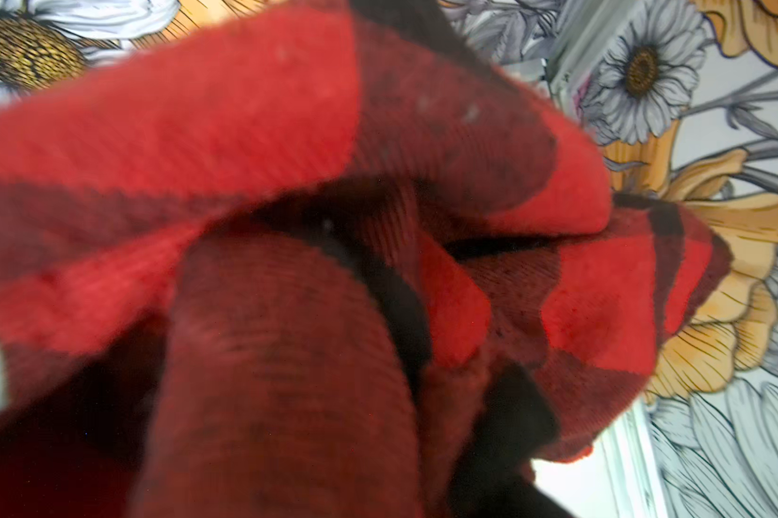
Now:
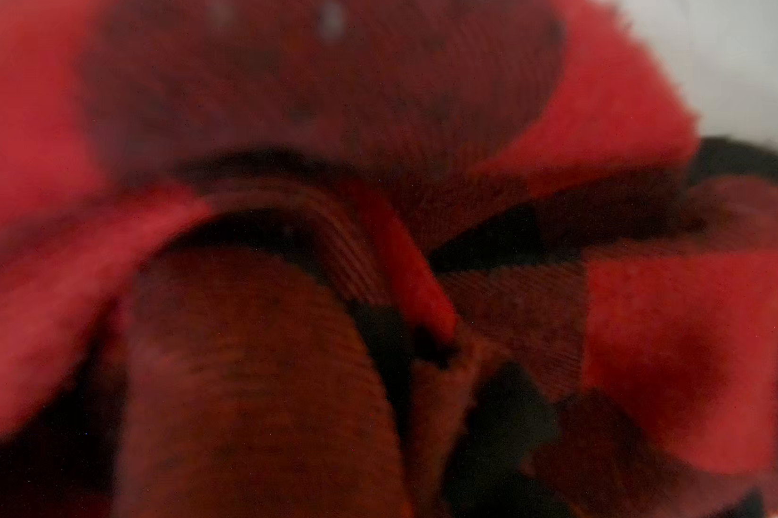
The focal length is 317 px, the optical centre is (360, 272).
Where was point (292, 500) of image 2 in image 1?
on the gripper
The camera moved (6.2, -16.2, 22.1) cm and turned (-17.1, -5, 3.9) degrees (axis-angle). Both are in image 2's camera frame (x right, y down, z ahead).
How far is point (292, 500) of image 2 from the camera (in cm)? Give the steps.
Same point in image 1: it moves with the camera, so can't triangulate
Depth ≈ 4.4 cm
